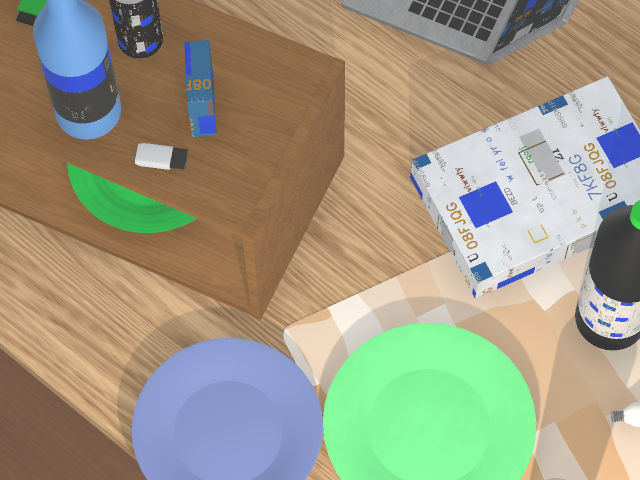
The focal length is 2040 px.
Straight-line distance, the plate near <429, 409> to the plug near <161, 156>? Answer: I get 1.5 feet.
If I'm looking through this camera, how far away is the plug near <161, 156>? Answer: Somewhere near 7.6 feet.
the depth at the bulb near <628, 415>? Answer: Its depth is about 8.0 feet.
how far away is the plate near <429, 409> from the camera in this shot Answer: It's about 8.0 feet away.
